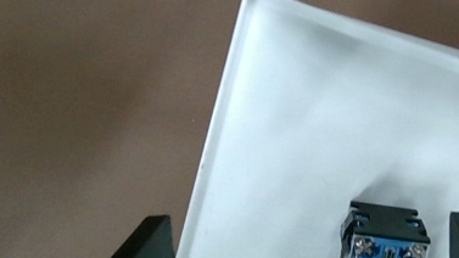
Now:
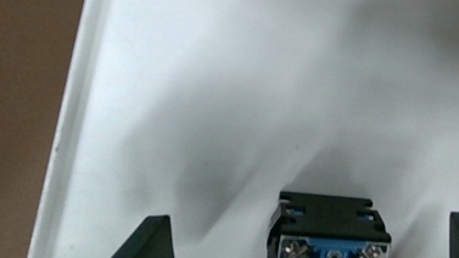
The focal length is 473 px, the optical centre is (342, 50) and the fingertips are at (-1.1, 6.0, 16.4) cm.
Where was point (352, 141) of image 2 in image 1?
[405, 168]
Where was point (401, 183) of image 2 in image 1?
[441, 199]
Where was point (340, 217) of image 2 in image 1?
[394, 223]
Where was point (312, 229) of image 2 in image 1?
[374, 231]
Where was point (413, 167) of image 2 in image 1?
[450, 188]
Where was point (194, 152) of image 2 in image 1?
[291, 172]
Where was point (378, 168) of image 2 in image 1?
[423, 188]
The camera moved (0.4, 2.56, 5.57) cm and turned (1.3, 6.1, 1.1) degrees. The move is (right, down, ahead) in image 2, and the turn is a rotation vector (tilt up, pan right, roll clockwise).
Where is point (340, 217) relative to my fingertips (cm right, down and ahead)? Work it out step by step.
In image 1: (394, 223)
Lens distortion: small, but there's too little parallax to triangulate reliably
Depth by eye: about 15.0 cm
Right of the camera = (x - centre x) * depth / focal length = (340 - 342) * 15.0 / 473 = -0.1 cm
Down from the camera = (y - centre y) * depth / focal length = (217 - 50) * 15.0 / 473 = 5.3 cm
From the fingertips = (right, down, depth) - fingertips = (-0.1, 5.3, 15.0) - (-1.1, 6.0, 16.4) = (1.0, -0.7, -1.4) cm
Would closing now pinch that exact spot? yes
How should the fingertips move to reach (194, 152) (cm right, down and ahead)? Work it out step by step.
In image 1: (291, 172)
Lens distortion: small
Corrected for the turn = (291, 172) rotated by (-1.3, -6.1, -1.1) degrees = (241, 187)
Parallax in x = 241 - 194 = 47 px
Pixels from centre = 241 - 342 = -101 px
Depth = (focal length * move right - pixels from centre * move ahead) / parallax = (473 * 0.4 - (-101) * 5.57) / 47 = (189.2 - (-562.57)) / 47 = 751.77 / 47 = 16.0 cm
Right of the camera = (x - centre x) * depth / focal length = (194 - 342) * 16.0 / 473 = -5.0 cm
Down from the camera = (y - centre y) * depth / focal length = (152 - 50) * 16.0 / 473 = 3.5 cm
From the fingertips = (right, down, depth) - fingertips = (-5.0, 3.5, 16.0) - (-1.1, 6.0, 16.4) = (-3.9, -2.5, -0.4) cm
Would closing now pinch that exact spot? no
